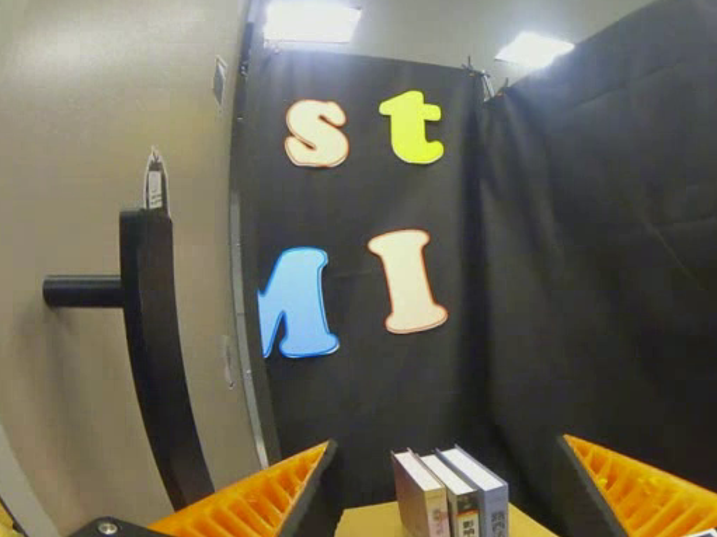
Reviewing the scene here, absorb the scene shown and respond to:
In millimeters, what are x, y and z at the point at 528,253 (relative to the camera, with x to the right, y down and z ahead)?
(427, -44, 1106)

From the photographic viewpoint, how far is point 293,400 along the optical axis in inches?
43.35

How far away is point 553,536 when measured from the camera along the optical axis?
2.003 ft

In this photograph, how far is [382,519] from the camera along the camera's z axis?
0.734 meters

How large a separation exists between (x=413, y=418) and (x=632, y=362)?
1.841 ft

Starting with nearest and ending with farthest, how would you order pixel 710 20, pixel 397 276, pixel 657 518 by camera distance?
pixel 657 518 < pixel 710 20 < pixel 397 276

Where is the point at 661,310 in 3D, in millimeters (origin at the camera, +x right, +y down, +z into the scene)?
(560, 98, 723)

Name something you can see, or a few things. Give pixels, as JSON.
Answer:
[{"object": "black bar handle", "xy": [152, 347]}, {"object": "beige cabinet door", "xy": [89, 192]}]

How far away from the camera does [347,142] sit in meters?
1.286

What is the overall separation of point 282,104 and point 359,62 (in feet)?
1.043

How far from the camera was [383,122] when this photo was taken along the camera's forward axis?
1.323 metres

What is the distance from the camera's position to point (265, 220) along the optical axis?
3.940 ft

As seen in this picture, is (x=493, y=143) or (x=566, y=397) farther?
(x=493, y=143)

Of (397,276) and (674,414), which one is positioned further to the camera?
(397,276)

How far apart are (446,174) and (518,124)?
271mm

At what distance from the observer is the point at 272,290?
116.4 centimetres

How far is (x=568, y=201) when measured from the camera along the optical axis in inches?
38.90
